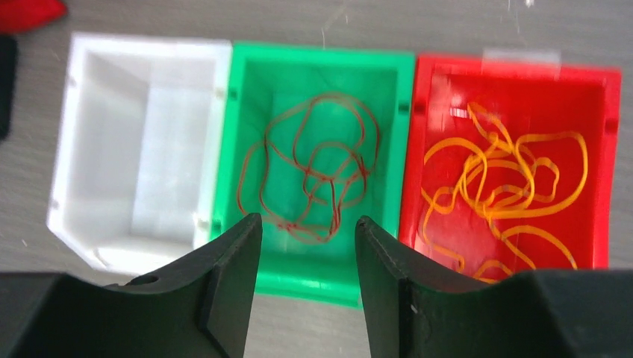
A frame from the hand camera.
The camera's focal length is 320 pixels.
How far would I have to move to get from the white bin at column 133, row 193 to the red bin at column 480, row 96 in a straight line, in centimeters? about 30.4 cm
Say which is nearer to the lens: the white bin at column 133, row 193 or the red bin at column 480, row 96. the red bin
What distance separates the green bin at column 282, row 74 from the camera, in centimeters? about 23.6 cm
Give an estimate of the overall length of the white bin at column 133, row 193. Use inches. about 7.3 in
